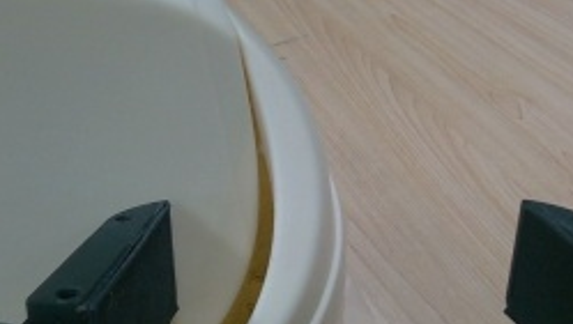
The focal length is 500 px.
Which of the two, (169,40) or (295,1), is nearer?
(169,40)

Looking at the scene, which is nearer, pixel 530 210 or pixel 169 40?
pixel 530 210

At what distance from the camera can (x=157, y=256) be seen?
88 millimetres

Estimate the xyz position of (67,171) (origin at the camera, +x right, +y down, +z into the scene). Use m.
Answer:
(-0.045, 0.002, 0.105)

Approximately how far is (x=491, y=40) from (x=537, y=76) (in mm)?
55

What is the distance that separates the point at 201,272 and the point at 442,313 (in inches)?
7.27

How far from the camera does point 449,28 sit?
425 millimetres

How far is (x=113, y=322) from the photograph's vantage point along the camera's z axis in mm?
70

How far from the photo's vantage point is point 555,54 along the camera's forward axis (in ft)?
1.299

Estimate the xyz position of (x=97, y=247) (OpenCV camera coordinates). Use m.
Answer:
(-0.030, 0.014, 0.079)

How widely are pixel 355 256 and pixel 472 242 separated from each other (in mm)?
67

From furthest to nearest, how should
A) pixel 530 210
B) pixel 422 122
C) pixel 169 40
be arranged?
pixel 422 122 → pixel 169 40 → pixel 530 210

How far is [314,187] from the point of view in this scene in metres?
0.103

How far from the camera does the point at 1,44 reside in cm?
10.8

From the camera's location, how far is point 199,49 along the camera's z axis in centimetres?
11.2

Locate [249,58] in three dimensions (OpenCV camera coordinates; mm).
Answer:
(-8, -22, 111)

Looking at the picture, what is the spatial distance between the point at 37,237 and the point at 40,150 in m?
0.027

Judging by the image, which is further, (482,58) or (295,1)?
(295,1)

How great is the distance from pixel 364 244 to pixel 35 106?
20.3cm

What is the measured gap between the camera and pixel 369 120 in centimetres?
35.0

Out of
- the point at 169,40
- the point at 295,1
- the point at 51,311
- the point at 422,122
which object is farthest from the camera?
the point at 295,1

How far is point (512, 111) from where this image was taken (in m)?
0.351

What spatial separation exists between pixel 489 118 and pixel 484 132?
1.5 centimetres
